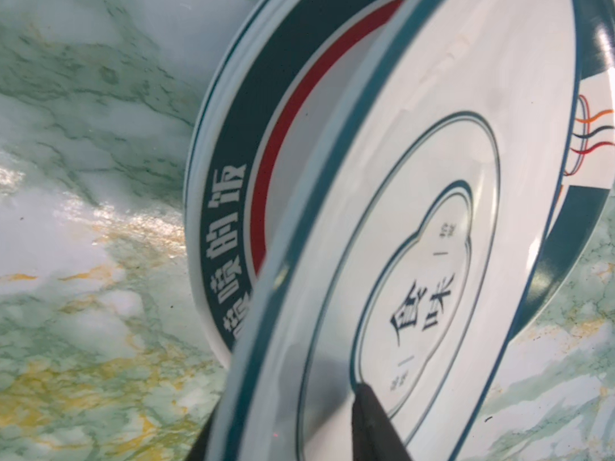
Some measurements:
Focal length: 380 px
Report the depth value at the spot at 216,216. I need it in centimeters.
10.7

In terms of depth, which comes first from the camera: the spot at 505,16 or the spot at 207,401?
spot at 505,16

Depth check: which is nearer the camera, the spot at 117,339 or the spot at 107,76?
spot at 107,76

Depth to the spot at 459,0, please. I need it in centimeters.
7.1

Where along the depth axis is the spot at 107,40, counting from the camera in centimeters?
10.1

